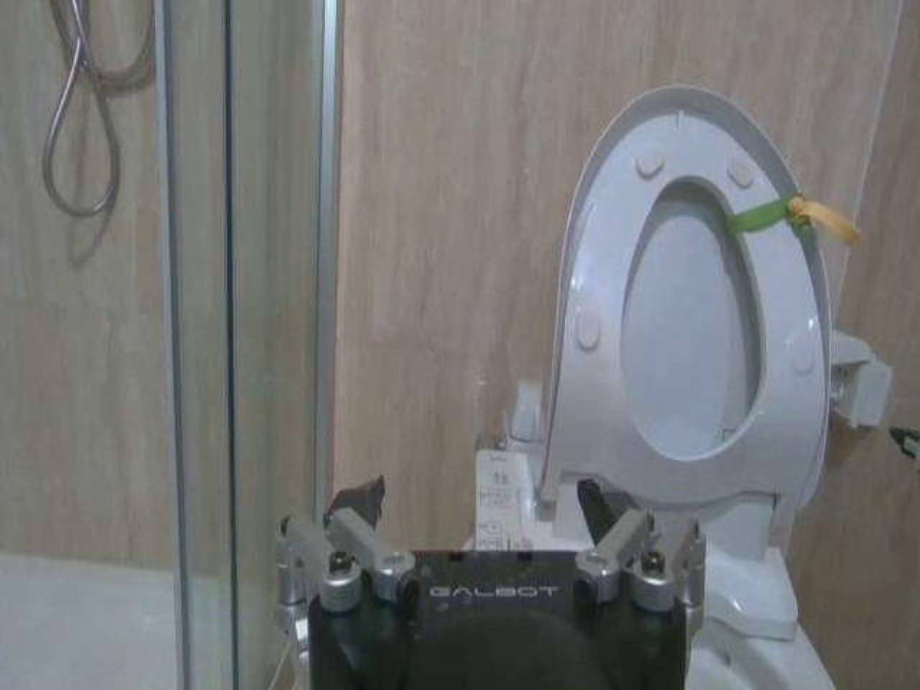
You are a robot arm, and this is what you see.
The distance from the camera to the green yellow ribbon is 65cm.
